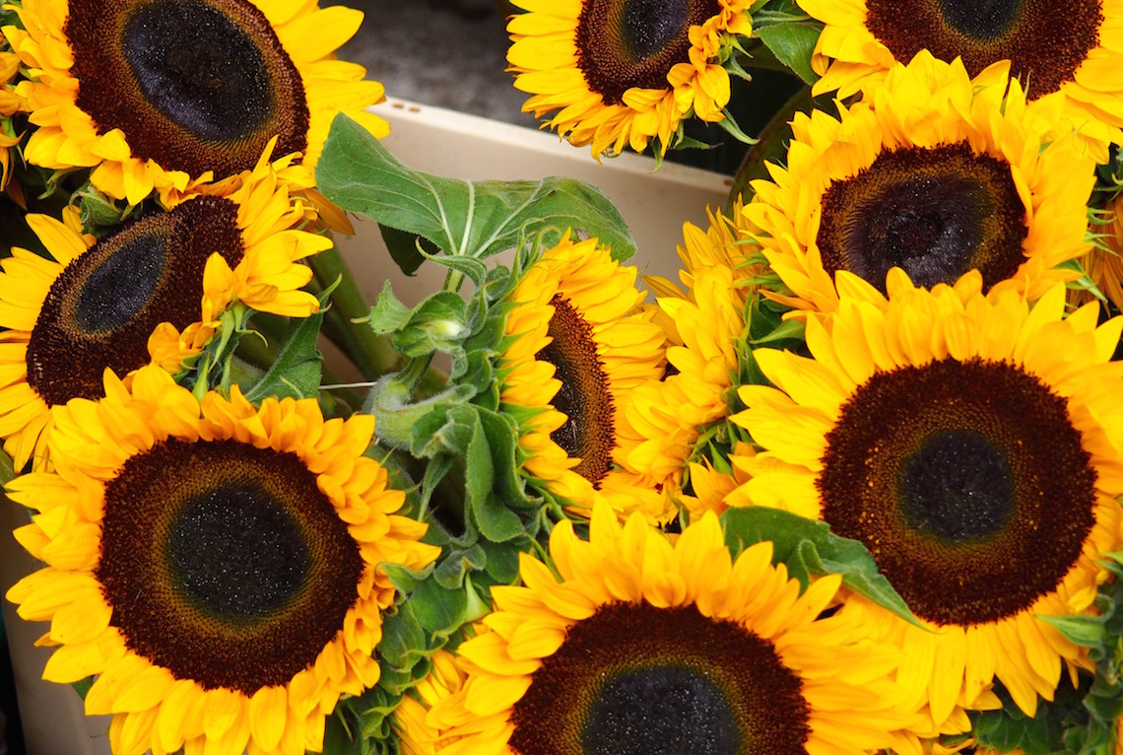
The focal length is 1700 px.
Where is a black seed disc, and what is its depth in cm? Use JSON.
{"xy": [961, 485], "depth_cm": 51.0}
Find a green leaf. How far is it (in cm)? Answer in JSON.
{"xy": [457, 200], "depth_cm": 59.6}
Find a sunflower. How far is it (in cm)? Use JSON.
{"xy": [923, 191], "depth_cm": 53.4}
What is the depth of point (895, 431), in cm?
51.4
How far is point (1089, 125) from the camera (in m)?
0.548
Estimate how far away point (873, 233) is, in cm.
53.3
